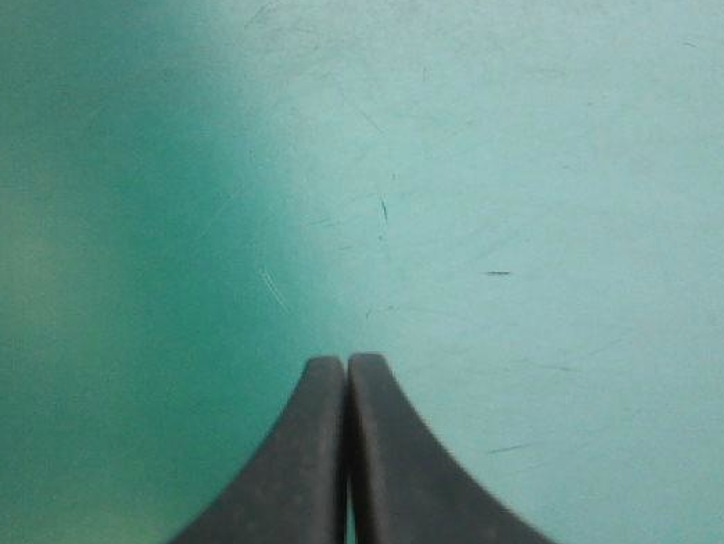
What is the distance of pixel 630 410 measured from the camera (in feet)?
0.849

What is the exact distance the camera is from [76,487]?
0.252 m

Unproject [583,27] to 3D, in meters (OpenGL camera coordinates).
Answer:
(0.101, 0.113, -0.313)

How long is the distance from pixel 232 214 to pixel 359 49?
9.9 cm

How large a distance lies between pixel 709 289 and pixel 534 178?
0.078 m

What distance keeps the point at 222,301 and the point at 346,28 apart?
0.465 feet

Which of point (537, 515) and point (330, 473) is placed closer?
point (330, 473)

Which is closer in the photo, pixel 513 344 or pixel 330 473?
pixel 330 473

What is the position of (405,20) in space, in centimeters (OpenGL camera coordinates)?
(2.1, 11.8, -31.6)

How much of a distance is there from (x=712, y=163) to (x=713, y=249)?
39 mm

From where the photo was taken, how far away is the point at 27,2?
1.074 feet

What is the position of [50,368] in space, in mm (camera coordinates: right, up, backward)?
(-120, -37, -266)

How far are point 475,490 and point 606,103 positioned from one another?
25.9 centimetres

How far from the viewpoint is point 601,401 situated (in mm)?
260

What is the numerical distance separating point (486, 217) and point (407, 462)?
210mm

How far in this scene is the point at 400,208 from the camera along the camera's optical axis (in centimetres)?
28.5

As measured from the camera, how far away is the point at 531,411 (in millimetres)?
259

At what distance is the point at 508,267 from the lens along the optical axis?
0.906 ft

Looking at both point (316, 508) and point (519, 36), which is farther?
point (519, 36)

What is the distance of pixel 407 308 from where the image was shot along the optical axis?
27.2 centimetres

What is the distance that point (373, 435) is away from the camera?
0.296ft
